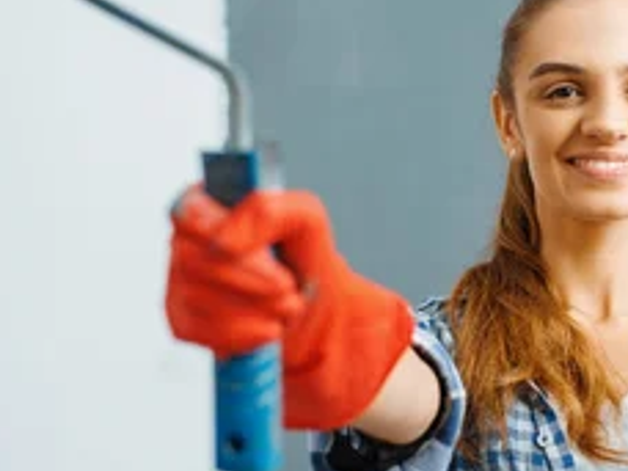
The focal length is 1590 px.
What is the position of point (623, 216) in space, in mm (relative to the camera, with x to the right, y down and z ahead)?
(253, -16, 1285)

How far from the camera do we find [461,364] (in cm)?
127

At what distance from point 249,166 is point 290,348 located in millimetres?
130

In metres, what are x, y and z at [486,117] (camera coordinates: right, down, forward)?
(0.21, -0.14, 1.93)

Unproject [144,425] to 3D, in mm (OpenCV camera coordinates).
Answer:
(-197, 223, 1887)

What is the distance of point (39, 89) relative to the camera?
6.08 ft

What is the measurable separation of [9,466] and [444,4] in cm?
75

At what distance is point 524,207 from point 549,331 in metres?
0.16

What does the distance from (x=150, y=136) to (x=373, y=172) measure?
27 centimetres

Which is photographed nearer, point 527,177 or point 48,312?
point 527,177

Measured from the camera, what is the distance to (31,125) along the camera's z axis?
1849 millimetres

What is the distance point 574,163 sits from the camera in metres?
1.29

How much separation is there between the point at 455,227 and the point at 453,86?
171 mm

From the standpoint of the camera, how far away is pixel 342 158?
1951 millimetres

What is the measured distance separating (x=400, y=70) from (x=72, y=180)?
16.2 inches

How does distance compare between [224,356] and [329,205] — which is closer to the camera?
[224,356]

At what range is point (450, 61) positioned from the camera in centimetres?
194

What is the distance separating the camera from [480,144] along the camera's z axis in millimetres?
1938

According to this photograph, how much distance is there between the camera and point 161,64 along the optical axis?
1.90 meters

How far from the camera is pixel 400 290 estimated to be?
76.8 inches

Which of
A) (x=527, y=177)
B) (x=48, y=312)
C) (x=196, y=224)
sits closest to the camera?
(x=196, y=224)

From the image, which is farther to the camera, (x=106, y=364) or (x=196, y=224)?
(x=106, y=364)

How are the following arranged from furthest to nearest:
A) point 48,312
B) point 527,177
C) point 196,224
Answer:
1. point 48,312
2. point 527,177
3. point 196,224
